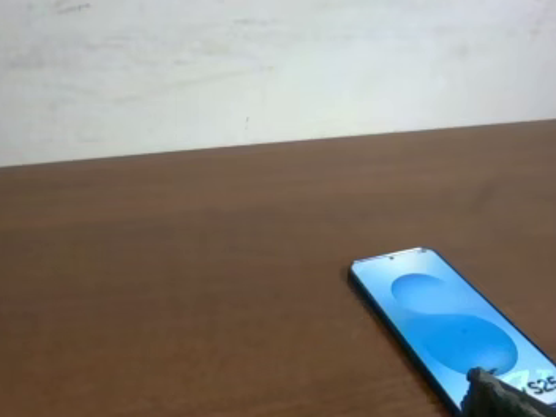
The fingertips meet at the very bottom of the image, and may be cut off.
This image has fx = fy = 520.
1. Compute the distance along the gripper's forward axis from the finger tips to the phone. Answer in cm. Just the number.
19.4
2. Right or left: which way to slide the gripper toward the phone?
right
